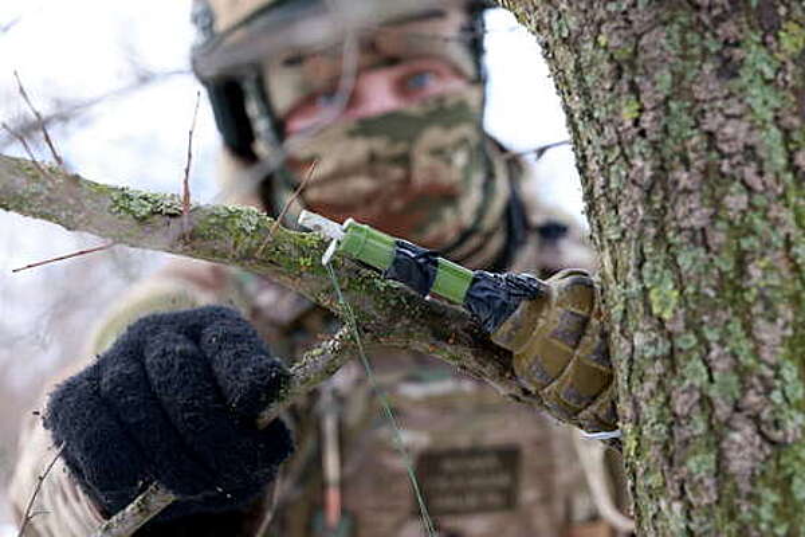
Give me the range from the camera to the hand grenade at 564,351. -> Approximately 58.5 cm.
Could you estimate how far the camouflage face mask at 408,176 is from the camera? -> Approximately 123.3 cm.
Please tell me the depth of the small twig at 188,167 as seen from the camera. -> Approximately 55.8 cm.
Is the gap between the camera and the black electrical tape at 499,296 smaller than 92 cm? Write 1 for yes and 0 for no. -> 1
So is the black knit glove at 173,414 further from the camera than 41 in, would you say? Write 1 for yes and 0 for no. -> 0
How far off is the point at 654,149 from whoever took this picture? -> Approximately 53.3 cm.
